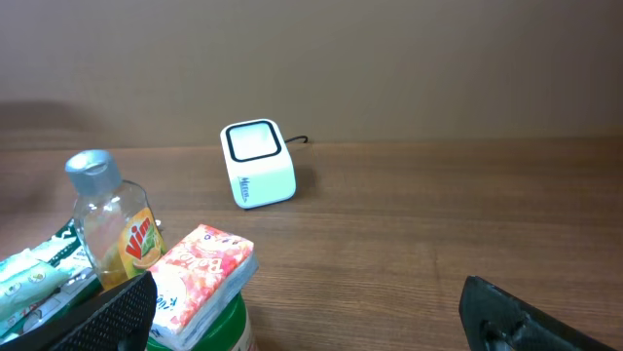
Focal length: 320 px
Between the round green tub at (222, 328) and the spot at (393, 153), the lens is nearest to the round green tub at (222, 328).
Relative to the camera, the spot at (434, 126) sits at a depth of 58 centimetres.
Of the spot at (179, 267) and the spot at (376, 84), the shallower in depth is the spot at (179, 267).
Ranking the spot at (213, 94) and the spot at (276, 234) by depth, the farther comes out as the spot at (213, 94).
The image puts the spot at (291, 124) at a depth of 62 centimetres.
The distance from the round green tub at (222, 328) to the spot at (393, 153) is 44 centimetres.
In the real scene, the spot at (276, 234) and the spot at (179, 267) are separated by 20 centimetres, point to point.
